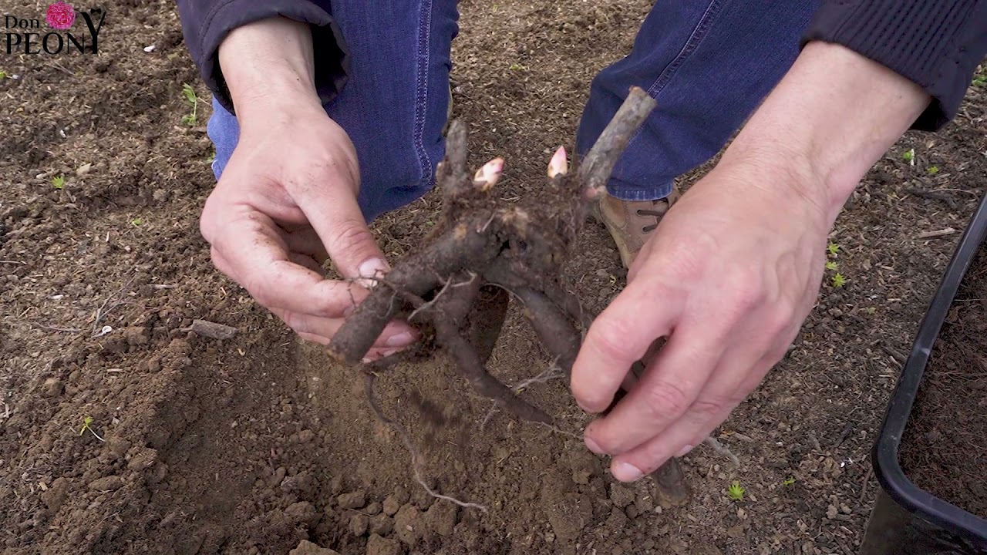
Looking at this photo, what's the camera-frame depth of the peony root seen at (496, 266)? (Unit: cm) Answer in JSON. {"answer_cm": 39.1}
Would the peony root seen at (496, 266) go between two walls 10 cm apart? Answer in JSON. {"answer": false}
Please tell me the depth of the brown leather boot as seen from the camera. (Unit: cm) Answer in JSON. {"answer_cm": 69.7}
